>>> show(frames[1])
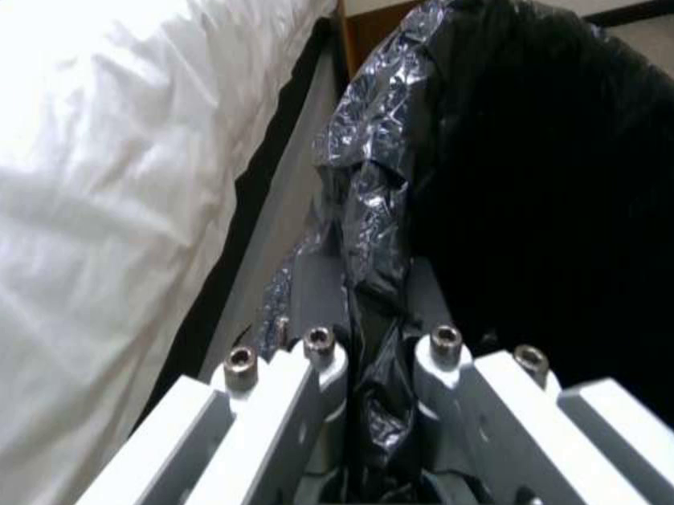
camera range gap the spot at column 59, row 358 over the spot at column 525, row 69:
0.108 meters
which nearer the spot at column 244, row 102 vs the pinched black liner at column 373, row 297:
The pinched black liner at column 373, row 297
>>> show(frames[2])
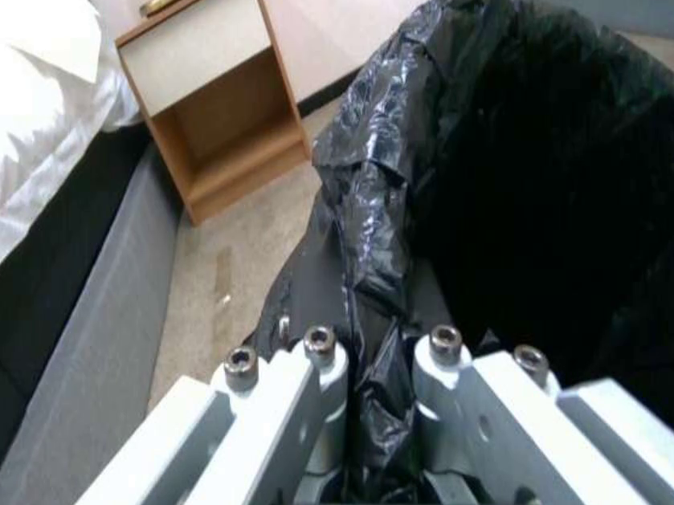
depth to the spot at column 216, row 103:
1.317 meters
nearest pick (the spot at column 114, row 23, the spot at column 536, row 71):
The spot at column 536, row 71
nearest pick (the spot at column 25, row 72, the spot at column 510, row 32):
The spot at column 510, row 32
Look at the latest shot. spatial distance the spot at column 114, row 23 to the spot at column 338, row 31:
0.733 meters
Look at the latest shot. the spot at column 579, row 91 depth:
0.166 meters
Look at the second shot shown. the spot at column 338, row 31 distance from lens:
1.373 meters
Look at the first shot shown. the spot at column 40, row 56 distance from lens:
0.314 meters
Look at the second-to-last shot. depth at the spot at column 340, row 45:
1.416 meters
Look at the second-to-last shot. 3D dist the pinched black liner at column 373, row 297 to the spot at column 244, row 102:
0.542 meters
